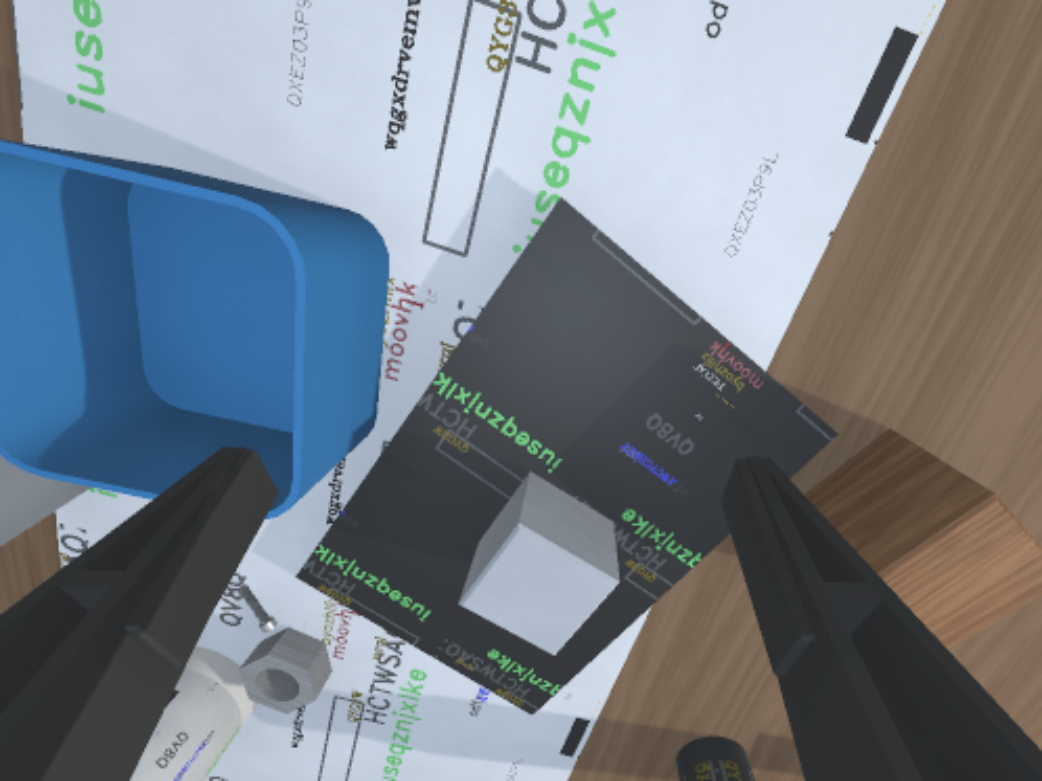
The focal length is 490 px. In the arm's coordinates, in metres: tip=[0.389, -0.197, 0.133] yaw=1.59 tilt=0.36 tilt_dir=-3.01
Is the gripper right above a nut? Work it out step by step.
Nut: pixel (293, 658)
Going straight down, the gripper lands at: (545, 341)
Gap right in the picture ≈ -0.136 m
Gap up in the picture ≈ -0.176 m
Picture right, in the arm's axes = (cos(yaw), sin(yaw)) = (cos(1.59), sin(1.59)) = (-0.019, 1.000)
Picture up, in the arm's axes = (-sin(yaw), cos(yaw)) = (-1.000, -0.019)
Move = gap right × picture right + gap up × picture up = -0.136 × (-0.019, 1.000) + (-0.176) × (-1.000, -0.019) = (0.179, -0.133) m
Goal = tip + move = (0.389, -0.197) + (0.179, -0.133) = (0.568, -0.330) m
Distance to move = √(0.179² + (-0.133)²) = 0.223 m
Lined up (within 0.02 m)? 0.223 ≥ 0.02, so no
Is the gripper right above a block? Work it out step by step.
Block: pixel (542, 566)
Going straight down, the gripper lands at: (545, 341)
Gap right in the picture ≈ 0.003 m
Gap up in the picture ≈ -0.078 m
Picture right, in the arm's axes = (cos(yaw), sin(yaw)) = (cos(1.59), sin(1.59)) = (-0.019, 1.000)
Picture up, in the arm's axes = (-sin(yaw), cos(yaw)) = (-1.000, -0.019)
Move = gap right × picture right + gap up × picture up = 0.003 × (-0.019, 1.000) + (-0.078) × (-1.000, -0.019) = (0.078, 0.004) m
Goal = tip + move = (0.389, -0.197) + (0.078, 0.004) = (0.467, -0.193) m
Distance to move = √(0.078² + 0.004²) = 0.078 m
Lined up (within 0.02 m)? 0.078 ≥ 0.02, so no
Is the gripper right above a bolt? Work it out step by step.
Bolt: pixel (258, 610)
Going straight down, the gripper lands at: (545, 341)
Gap right in the picture ≈ -0.158 m
Gap up in the picture ≈ -0.155 m
Picture right, in the arm's axes = (cos(yaw), sin(yaw)) = (cos(1.59), sin(1.59)) = (-0.019, 1.000)
Picture up, in the arm's axes = (-sin(yaw), cos(yaw)) = (-1.000, -0.019)
Move = gap right × picture right + gap up × picture up = -0.158 × (-0.019, 1.000) + (-0.155) × (-1.000, -0.019) = (0.158, -0.155) m
Goal = tip + move = (0.389, -0.197) + (0.158, -0.155) = (0.547, -0.352) m
Distance to move = √(0.158² + (-0.155)²) = 0.221 m
Lined up (within 0.02 m)? 0.221 ≥ 0.02, so no
